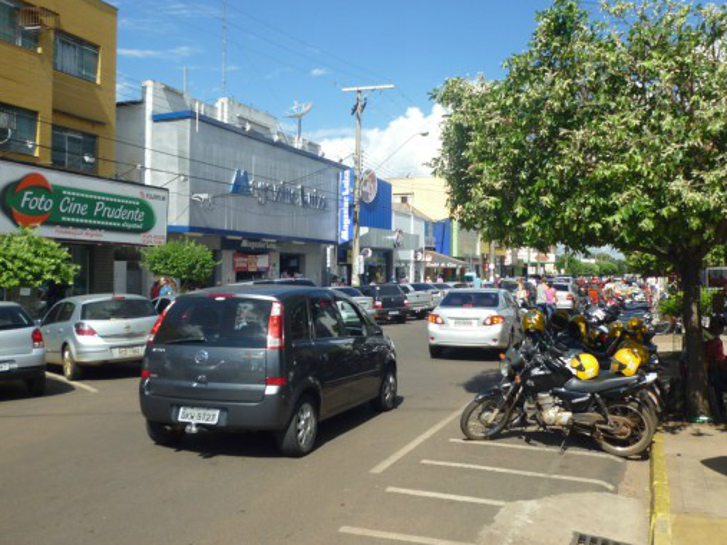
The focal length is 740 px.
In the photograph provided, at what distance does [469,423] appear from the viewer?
862 centimetres

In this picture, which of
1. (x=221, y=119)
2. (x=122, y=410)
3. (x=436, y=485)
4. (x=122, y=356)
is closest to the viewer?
(x=436, y=485)

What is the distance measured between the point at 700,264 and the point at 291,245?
30406mm

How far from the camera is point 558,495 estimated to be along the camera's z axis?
643cm

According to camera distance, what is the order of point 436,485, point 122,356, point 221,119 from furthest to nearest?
point 221,119 → point 122,356 → point 436,485

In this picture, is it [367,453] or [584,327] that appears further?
[584,327]

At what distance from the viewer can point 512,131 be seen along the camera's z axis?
29.3ft

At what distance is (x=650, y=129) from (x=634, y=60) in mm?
872

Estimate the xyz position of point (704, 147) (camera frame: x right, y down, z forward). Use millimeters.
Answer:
(3537, -1302, 7656)

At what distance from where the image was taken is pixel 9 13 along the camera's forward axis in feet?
69.8

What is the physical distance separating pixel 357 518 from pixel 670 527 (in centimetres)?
226

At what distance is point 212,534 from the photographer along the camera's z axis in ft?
17.5

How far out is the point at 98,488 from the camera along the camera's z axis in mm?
6504

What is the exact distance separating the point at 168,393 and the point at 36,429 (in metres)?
2.72

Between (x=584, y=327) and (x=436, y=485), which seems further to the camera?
(x=584, y=327)

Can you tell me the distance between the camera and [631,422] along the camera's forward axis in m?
7.83

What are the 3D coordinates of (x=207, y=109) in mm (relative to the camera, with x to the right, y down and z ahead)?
(-7184, -7483, 33780)

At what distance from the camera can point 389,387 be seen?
10244mm

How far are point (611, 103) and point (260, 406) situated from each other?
4.96 meters

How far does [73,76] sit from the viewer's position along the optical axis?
24.4 m

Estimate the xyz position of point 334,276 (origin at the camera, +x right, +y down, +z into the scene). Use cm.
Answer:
(-157, 19, 4039)

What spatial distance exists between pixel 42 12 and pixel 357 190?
1492 cm
